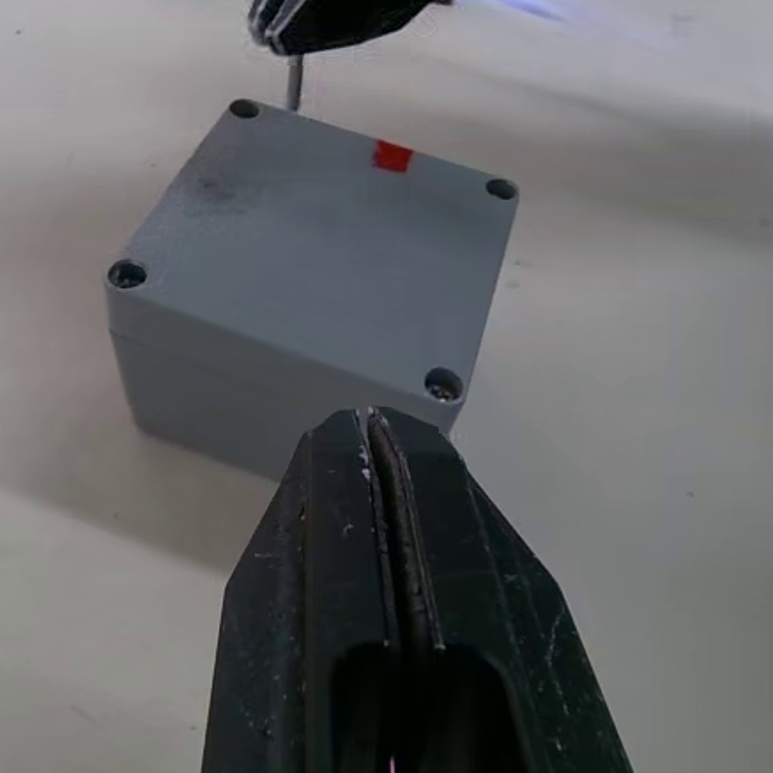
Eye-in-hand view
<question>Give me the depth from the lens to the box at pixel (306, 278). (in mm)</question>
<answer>143 mm</answer>
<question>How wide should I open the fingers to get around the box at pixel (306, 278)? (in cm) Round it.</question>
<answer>7 cm</answer>
